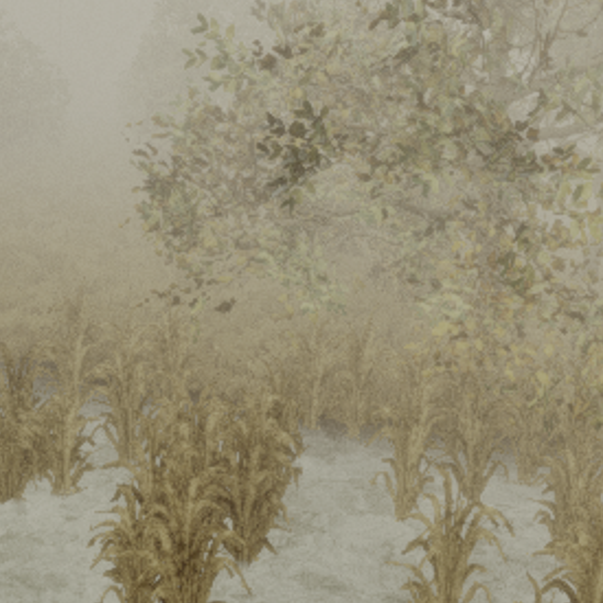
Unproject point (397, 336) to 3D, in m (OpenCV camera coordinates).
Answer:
(1.80, 0.57, 12.80)

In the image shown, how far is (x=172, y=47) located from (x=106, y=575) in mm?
21614

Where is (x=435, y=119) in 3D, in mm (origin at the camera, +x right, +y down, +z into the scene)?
(1292, -1756, 6449)

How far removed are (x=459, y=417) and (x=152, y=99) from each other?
2085 cm

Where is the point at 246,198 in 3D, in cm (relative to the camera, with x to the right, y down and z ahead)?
(-77, -157, 1034)

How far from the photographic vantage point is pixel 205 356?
11.3 m

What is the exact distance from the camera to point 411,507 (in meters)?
8.50

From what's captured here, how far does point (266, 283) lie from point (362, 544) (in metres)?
7.14

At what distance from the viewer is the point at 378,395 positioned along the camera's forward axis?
10077mm

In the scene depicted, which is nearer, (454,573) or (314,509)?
(454,573)

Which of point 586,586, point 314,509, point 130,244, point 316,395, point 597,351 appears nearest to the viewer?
point 586,586

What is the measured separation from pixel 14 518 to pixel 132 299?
18.3 ft

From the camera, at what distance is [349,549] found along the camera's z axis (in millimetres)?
8194

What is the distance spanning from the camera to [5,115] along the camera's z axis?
27071mm

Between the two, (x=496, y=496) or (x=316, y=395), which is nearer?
(x=496, y=496)

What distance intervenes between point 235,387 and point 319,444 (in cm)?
165

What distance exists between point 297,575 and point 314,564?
9.6 inches

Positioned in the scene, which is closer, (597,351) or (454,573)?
(454,573)

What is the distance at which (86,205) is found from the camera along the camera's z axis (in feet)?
68.4

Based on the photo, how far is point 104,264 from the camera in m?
16.0

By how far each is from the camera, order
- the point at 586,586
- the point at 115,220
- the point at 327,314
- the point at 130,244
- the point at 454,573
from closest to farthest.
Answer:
the point at 586,586, the point at 454,573, the point at 327,314, the point at 130,244, the point at 115,220

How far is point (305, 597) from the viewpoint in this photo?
7.53 m

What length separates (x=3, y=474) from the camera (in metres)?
8.35
